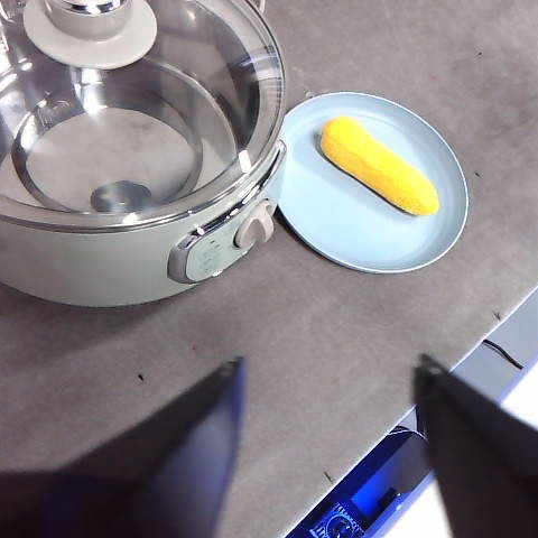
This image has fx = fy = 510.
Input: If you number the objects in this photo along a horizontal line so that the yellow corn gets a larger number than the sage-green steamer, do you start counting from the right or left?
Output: left
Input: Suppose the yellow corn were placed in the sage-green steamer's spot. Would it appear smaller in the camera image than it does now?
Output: no
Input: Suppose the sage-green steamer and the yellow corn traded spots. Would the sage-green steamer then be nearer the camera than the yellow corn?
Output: no
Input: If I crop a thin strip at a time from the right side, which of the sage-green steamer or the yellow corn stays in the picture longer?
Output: the sage-green steamer
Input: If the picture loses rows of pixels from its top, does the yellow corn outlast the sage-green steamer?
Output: no
